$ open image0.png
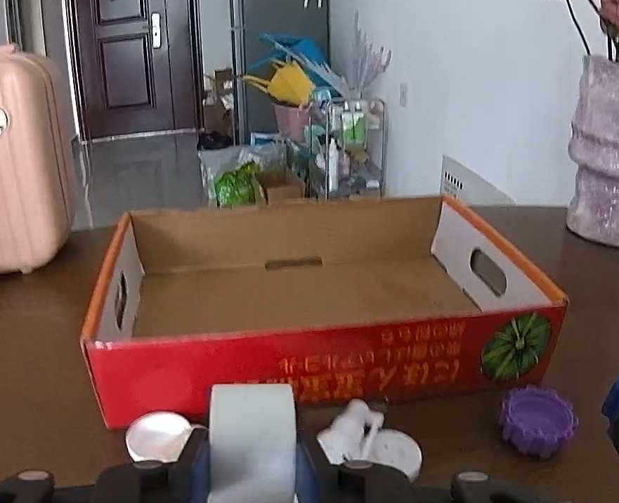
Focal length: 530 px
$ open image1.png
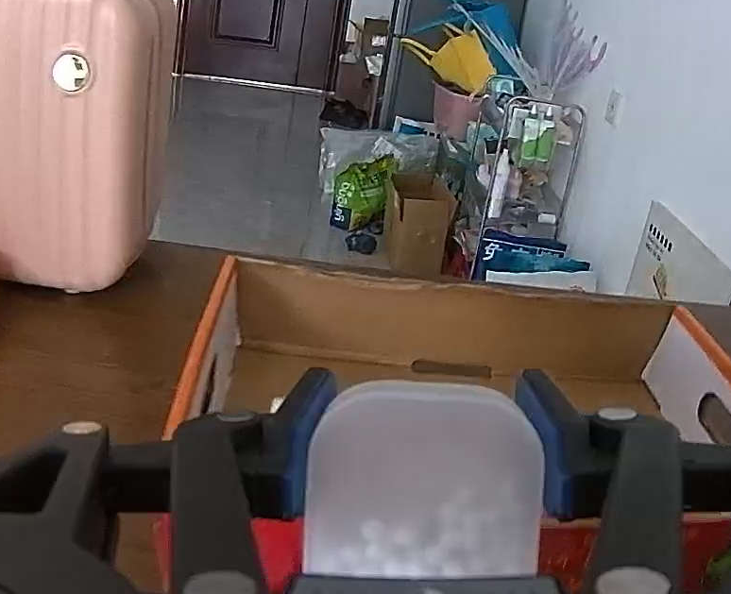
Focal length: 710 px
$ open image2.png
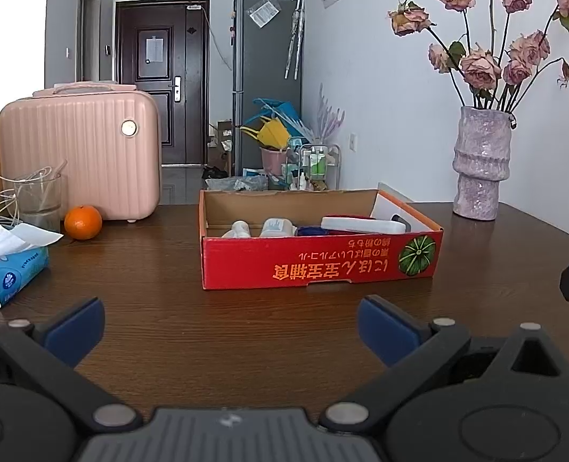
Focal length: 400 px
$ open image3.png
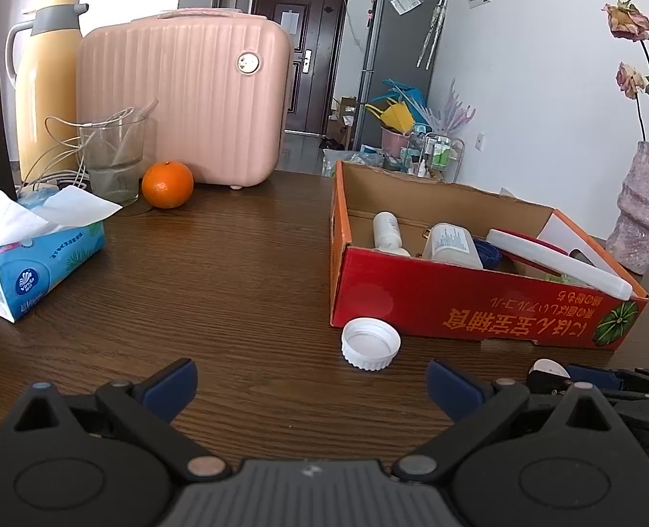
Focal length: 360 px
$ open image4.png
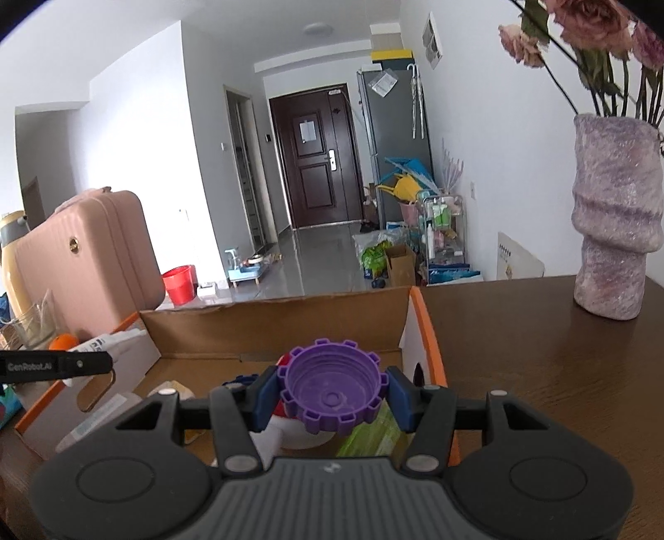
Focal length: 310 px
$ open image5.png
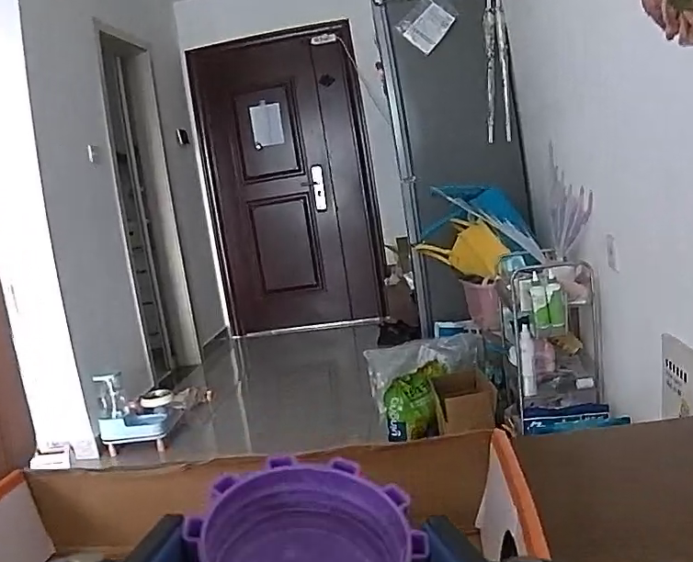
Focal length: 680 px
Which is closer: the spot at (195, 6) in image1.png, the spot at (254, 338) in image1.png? The spot at (254, 338) in image1.png
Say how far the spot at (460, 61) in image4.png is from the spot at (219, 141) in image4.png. 239.8 centimeters
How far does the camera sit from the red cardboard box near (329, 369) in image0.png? 32.2 centimeters
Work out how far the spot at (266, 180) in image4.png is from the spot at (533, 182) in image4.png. 358.5 centimeters
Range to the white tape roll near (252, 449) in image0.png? 13.2 centimeters
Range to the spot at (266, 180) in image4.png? 380.6 centimeters
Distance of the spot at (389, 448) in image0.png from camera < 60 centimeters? Yep
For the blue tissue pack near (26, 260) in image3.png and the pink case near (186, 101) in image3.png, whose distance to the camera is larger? The pink case
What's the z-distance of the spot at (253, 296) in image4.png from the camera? 263.7 centimeters
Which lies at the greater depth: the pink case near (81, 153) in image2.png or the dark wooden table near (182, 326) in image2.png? The pink case
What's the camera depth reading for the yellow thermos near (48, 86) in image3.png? 36.9 centimeters
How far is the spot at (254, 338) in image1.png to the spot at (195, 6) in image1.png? 450.9 centimeters
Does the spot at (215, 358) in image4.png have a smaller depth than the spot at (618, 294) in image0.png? Yep
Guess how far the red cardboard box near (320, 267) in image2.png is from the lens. 50.2 centimeters
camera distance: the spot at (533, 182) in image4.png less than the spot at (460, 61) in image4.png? Yep
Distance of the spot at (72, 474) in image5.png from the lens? 42.5 centimeters
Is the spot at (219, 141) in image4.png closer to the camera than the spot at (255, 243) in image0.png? Nope
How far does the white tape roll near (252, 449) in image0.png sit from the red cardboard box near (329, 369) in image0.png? 19.4 centimeters
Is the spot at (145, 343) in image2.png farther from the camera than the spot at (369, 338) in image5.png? Nope
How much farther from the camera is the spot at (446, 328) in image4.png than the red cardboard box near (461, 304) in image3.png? 7.4 centimeters
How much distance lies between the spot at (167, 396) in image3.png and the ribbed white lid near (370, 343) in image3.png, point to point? 16.6 centimeters
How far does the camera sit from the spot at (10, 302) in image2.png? 39.8 centimeters
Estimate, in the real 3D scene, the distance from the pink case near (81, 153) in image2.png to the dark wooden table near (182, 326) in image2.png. 39.3 centimeters
